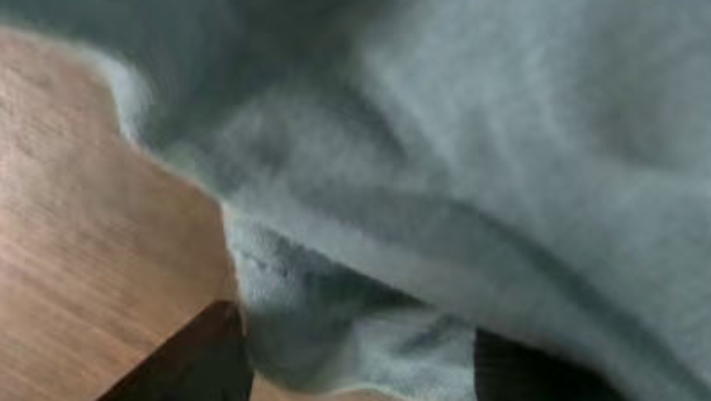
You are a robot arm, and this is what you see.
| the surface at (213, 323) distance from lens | 9.0 cm |
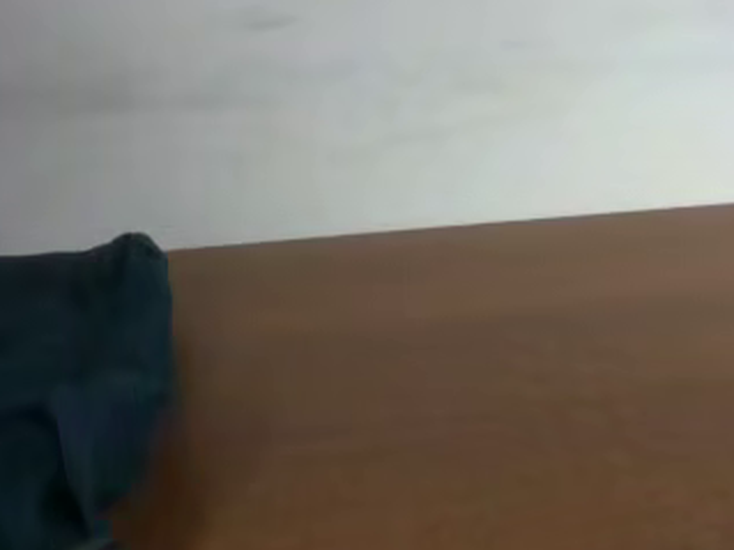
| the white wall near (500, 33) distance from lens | 56.0 cm |
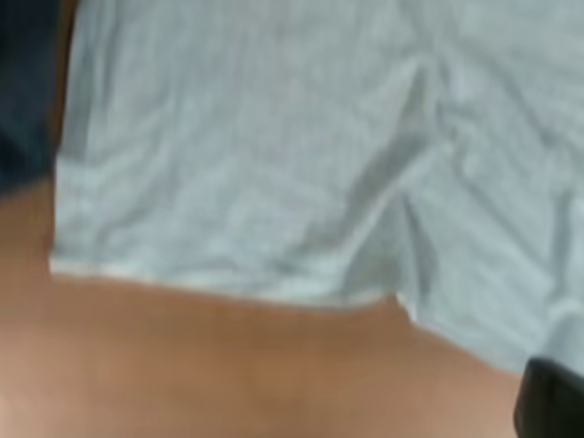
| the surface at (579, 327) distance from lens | 37.8 cm |
